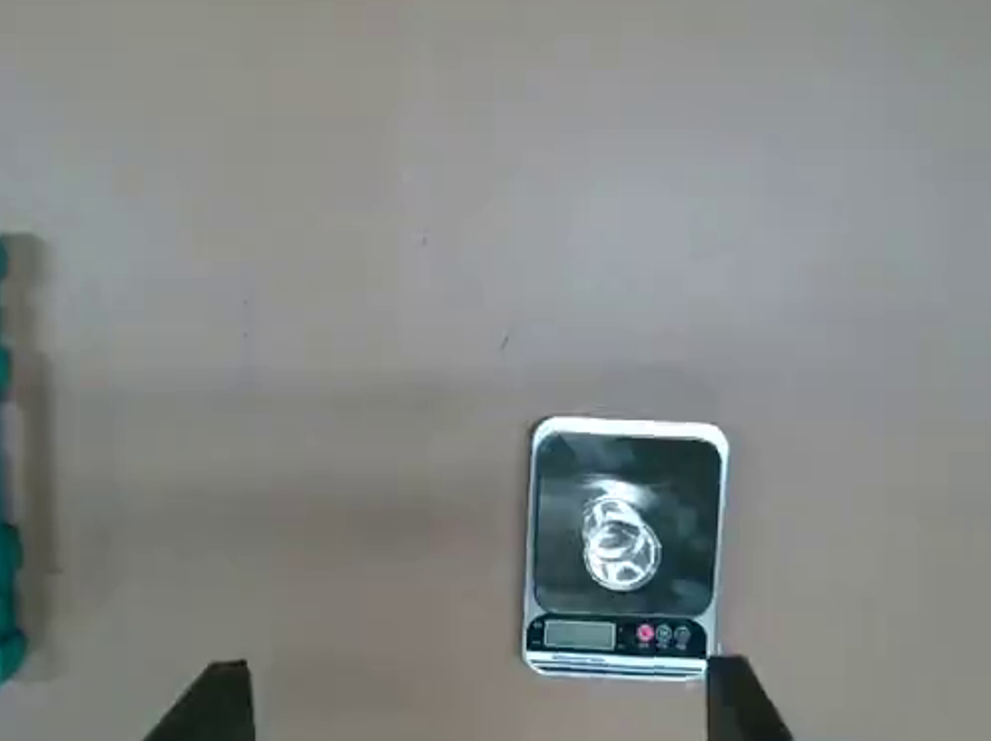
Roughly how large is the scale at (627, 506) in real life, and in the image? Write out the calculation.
Real size ≈ 20.2 cm
Edges: (618, 676), (631, 422)
Size in the image = √((631 − 618)² + (676 − 422)²) = 254 px
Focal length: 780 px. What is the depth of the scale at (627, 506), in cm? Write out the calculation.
Depth = focal length × real size / size in the image = 780 × 20.2 / 254 = 62.0 cm
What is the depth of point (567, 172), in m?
0.571
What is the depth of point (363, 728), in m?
0.618
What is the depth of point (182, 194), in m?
0.572
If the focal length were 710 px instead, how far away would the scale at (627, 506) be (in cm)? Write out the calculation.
Depth = focal length × real size / size in the image = 710 × 20.2 / 254 = 56.5 cm
